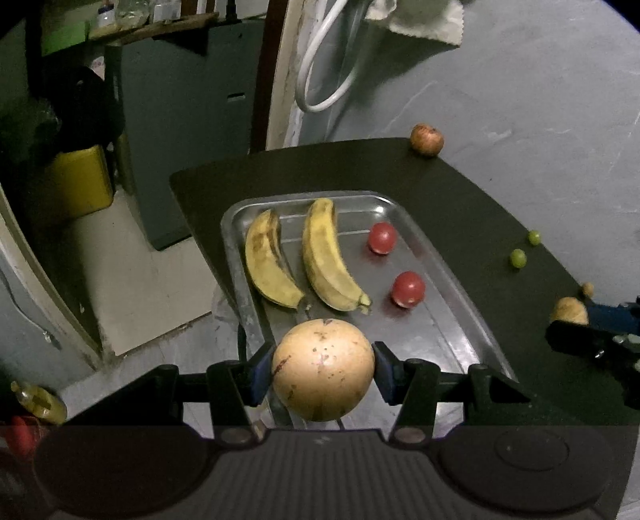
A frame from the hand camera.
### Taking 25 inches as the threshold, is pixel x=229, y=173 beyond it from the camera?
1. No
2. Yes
1.

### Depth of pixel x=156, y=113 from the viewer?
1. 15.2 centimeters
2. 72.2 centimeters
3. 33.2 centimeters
2.

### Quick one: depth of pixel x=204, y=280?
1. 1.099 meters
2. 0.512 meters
1.

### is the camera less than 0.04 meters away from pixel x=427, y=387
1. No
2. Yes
1.

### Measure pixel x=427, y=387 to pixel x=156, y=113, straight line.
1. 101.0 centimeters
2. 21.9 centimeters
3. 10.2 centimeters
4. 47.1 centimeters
1.

